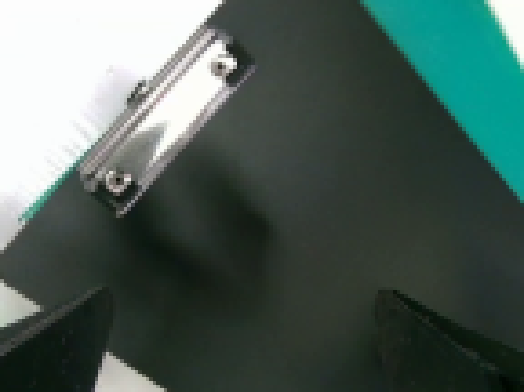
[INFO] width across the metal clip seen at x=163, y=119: 34 mm
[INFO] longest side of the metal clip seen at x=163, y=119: 98 mm
